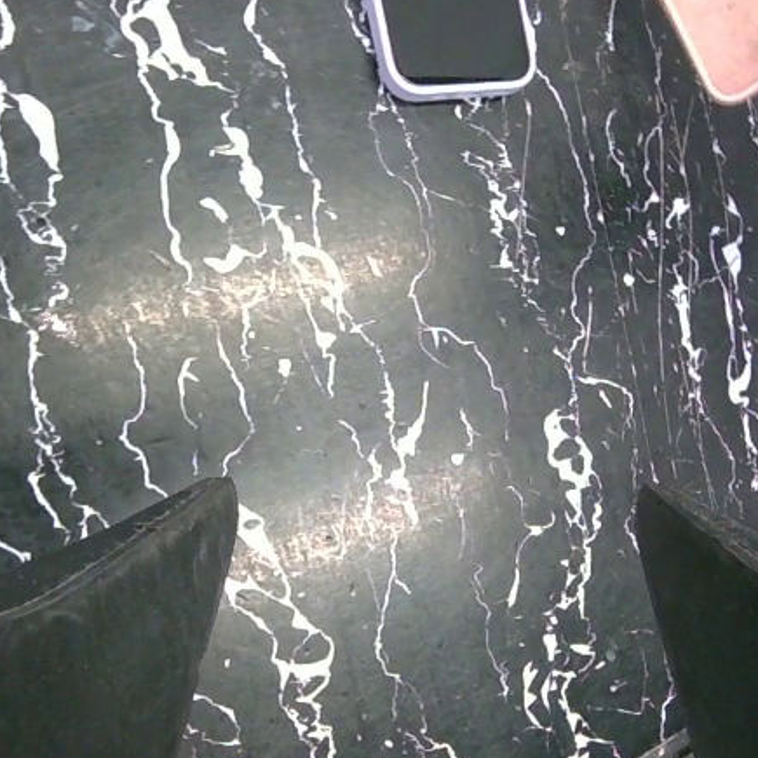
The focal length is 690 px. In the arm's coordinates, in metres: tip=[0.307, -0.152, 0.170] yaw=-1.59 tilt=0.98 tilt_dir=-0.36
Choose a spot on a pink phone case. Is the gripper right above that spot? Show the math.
Pink phone case: at (737, 33)
Where the gripper would land: (275, 465)
Offset right in the image ~ 0.218 m
Offset up in the image ~ 0.216 m
Image right, in the arm's axes = (cos(yaw), sin(yaw)) = (cos(-1.59), sin(-1.59)) = (-0.019, -1.000)
Image up, in the arm's axes = (-sin(yaw), cos(yaw)) = (1.000, -0.019)
Move = offset right * image right + offset up * image up = 0.218 * (-0.019, -1.000) + 0.216 * (1.000, -0.019) = (0.212, -0.222) m
Target = tip + move = (0.307, -0.152) + (0.212, -0.222) = (0.519, -0.374) m
Distance to move = sqrt(0.212**2 + (-0.222)**2) = 0.307 m
Lined up (within 0.02 m)? 0.307 >= 0.02, so no
